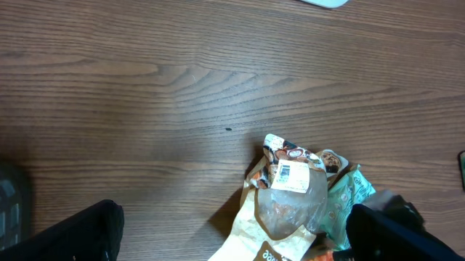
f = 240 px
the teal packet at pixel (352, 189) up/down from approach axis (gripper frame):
Down 15.7 cm
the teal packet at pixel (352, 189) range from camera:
34.6 cm
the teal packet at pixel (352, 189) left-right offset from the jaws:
Right 17.6 cm
